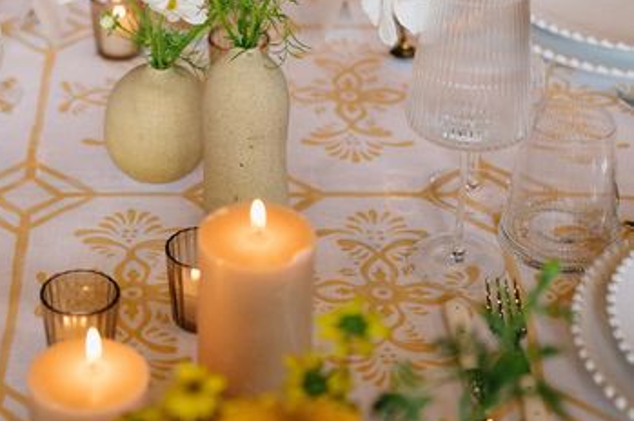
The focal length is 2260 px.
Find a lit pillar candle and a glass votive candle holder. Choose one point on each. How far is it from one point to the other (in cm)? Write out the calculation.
Lit pillar candle: pixel (255, 293), depth ≈ 138.5 cm
Glass votive candle holder: pixel (184, 278), depth ≈ 151.5 cm
Difference in the image plane ≈ 4.7 cm
Depth difference = 151.5 - 138.5 = 13.0 cm
Distance = √(difference in the image plane² + depth difference²) = √(4.7² + 13.0²) = 13.8 cm
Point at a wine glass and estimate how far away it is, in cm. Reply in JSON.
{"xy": [469, 88], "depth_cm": 154.2}
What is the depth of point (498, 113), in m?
1.54
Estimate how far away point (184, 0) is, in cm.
152.9
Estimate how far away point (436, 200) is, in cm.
168.7
